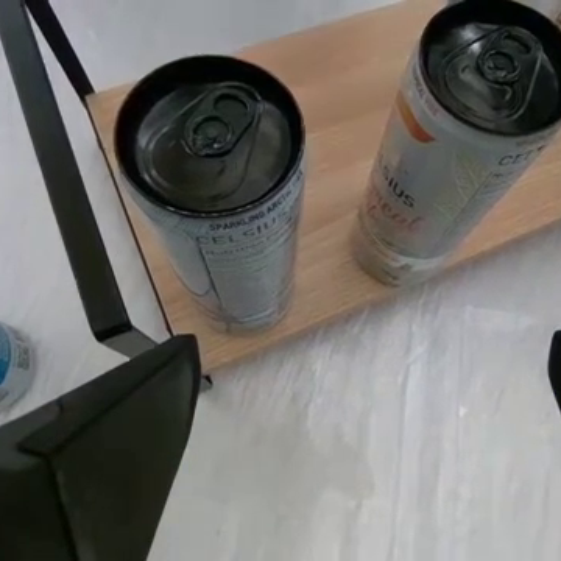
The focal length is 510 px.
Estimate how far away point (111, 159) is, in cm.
31.2
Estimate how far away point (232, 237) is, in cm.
15.2
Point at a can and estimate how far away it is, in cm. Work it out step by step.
Position in the image: (209, 133)
Opposite edges: (131, 194), (301, 194)
Size in pixels = 301 - 131 = 170 px
Physical size ≈ 4.8 cm
Distance from the camera = focal length × physical size / size in pixels = 510 × 4.8 / 170 = 14.4 cm
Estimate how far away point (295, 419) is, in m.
0.312
